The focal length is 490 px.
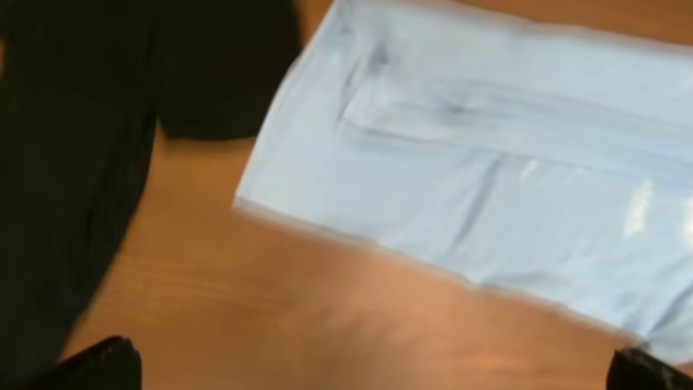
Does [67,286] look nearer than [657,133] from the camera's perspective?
Yes

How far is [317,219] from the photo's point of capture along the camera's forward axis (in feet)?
1.573

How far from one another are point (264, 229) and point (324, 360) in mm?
136

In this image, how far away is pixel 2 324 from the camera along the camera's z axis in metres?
0.447

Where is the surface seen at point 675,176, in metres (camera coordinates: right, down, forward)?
(0.342, -0.019, 0.485)

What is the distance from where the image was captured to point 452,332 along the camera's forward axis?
1.512 ft

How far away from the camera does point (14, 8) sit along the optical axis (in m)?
0.496

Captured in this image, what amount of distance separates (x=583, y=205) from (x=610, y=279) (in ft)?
0.253

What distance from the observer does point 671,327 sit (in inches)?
18.07

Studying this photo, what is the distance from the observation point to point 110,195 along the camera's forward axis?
0.472m

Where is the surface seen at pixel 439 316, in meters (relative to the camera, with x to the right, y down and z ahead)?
(0.089, 0.116, 0.463)

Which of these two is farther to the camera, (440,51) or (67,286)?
(440,51)

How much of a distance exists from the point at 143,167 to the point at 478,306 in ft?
1.148

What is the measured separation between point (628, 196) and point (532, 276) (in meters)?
0.133

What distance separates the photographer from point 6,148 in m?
0.481

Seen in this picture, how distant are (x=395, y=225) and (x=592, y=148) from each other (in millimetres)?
221

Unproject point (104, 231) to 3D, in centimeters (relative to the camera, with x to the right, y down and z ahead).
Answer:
(-22.4, 3.4, 46.7)

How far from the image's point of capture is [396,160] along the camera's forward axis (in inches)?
19.25

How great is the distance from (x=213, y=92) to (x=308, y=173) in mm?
124

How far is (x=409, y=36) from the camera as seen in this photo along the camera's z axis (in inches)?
20.17
